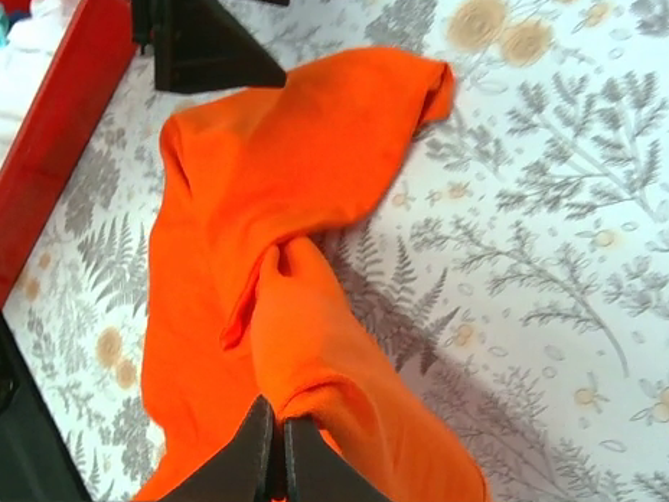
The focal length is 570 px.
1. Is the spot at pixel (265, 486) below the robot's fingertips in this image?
Yes.
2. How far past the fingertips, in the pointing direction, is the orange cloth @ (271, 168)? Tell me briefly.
29.6 cm more.
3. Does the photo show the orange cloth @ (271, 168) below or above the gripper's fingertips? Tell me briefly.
The orange cloth @ (271, 168) appears above the gripper's fingertips in the photo.
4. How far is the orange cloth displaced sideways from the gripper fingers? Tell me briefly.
Best guess: 1.1 cm left.
